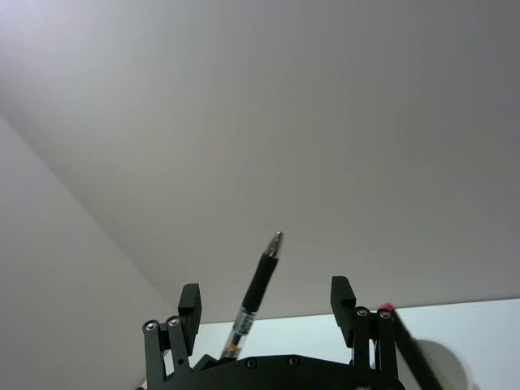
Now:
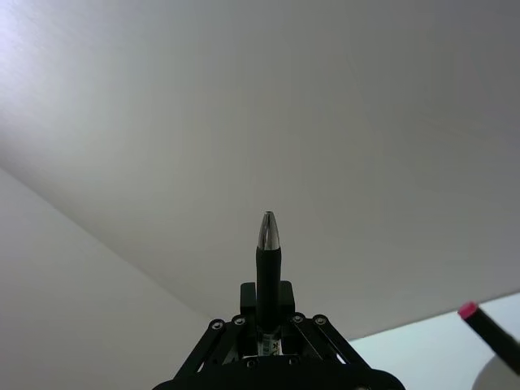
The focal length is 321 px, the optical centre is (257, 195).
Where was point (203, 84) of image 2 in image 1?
[221, 57]
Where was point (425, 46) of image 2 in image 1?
[419, 96]
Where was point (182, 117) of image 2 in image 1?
[189, 79]
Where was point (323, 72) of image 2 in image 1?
[332, 86]
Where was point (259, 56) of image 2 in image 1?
[282, 52]
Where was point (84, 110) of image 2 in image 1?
[86, 37]
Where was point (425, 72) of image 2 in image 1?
[412, 116]
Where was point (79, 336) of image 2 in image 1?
[13, 257]
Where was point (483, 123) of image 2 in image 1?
[440, 170]
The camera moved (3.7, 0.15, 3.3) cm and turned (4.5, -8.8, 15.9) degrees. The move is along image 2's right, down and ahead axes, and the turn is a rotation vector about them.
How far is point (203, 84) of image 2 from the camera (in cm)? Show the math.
Same point in image 1: (221, 57)
Lens distortion: small
Corrected for the turn = (221, 57) rotated by (-4.5, 8.8, -15.9) degrees = (239, 95)
Parallax in x = 239 - 203 = 36 px
Pixels from centre = 239 - 257 = -18 px
Depth = (focal length * move right - pixels from centre * move ahead) / parallax = (321 * 3.7 - (-18) * 3.3) / 36 = (1187.7 - (-59.4)) / 36 = 1247.1 / 36 = 34.6 cm
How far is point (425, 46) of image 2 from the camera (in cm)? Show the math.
Same point in image 1: (419, 96)
Lens distortion: small
Corrected for the turn = (419, 96) rotated by (-4.5, 8.8, -15.9) degrees = (447, 66)
Parallax in x = 447 - 425 = 22 px
Pixels from centre = 447 - 257 = 190 px
Depth = (focal length * move right - pixels from centre * move ahead) / parallax = (321 * 3.7 - 190 * 3.3) / 22 = (1187.7 - 627) / 22 = 560.7 / 22 = 25.5 cm
